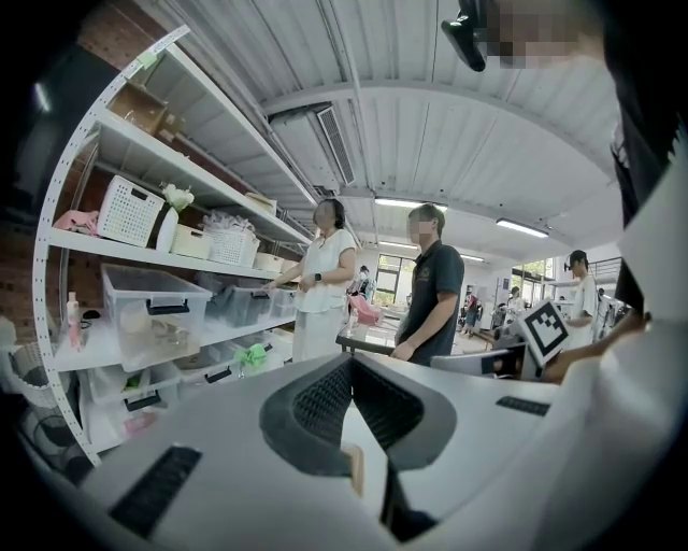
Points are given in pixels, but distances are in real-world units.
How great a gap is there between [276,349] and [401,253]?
448.4cm

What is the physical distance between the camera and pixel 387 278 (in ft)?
16.16

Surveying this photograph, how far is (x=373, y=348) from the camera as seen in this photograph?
1.12 m

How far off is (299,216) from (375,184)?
4.966ft

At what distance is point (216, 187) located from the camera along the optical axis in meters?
0.64

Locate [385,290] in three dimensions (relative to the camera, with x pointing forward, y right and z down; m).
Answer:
(4.922, 1.194, 0.437)

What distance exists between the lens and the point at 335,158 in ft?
5.99

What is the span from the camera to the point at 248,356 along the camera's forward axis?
0.96 metres

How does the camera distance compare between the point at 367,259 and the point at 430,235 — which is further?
the point at 367,259

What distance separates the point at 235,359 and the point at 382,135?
8.690 ft

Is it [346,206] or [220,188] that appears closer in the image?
[220,188]

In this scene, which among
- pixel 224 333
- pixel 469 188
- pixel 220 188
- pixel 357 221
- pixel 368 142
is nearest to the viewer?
pixel 220 188

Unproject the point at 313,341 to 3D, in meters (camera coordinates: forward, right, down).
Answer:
(1.069, -0.231, 0.457)

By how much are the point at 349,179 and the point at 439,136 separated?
1.37m

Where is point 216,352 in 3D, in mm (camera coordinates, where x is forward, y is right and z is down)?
(828, -840, 495)

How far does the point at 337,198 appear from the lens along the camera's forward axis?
303.2cm

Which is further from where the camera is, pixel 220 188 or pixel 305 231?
pixel 305 231

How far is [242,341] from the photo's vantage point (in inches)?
43.79

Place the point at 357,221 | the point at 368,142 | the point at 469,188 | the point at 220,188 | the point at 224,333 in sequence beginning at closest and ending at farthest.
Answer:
the point at 220,188 < the point at 224,333 < the point at 368,142 < the point at 469,188 < the point at 357,221

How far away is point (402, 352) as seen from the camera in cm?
69.2

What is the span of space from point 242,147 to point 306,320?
1.33 meters

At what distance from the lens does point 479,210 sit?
237.3 cm

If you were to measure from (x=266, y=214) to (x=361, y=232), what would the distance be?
3.97 m
